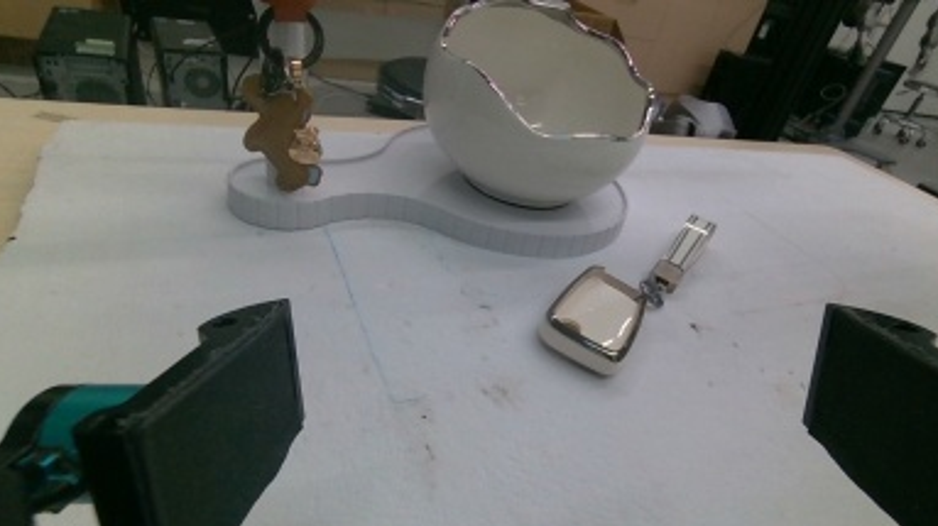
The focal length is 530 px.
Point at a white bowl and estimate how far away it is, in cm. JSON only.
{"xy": [537, 91], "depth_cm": 36.2}
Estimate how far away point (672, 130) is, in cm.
241.1
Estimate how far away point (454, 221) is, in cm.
30.0
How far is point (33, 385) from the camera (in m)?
0.17
